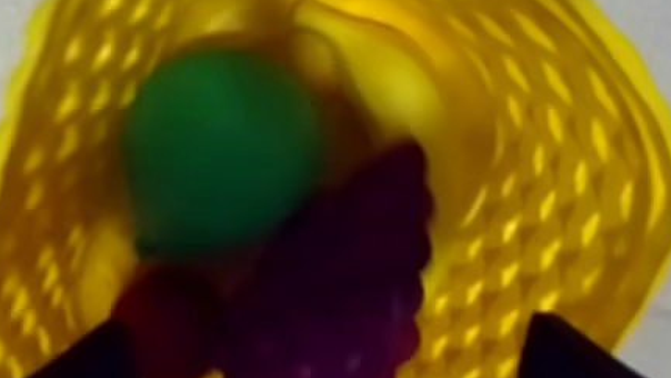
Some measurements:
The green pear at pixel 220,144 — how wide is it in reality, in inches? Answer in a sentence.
From the image, the width of the green pear at pixel 220,144 is estimated at 2.4 inches.
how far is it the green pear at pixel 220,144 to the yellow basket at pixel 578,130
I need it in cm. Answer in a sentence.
In the real scene, the green pear at pixel 220,144 and the yellow basket at pixel 578,130 are separated by 11.4 centimetres, point to point.
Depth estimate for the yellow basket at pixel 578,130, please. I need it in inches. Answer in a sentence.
In camera coordinates, the yellow basket at pixel 578,130 has a depth of 7.5 inches.
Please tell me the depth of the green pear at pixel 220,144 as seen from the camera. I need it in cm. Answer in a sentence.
The camera sees the green pear at pixel 220,144 at a depth of 17.2 centimetres.
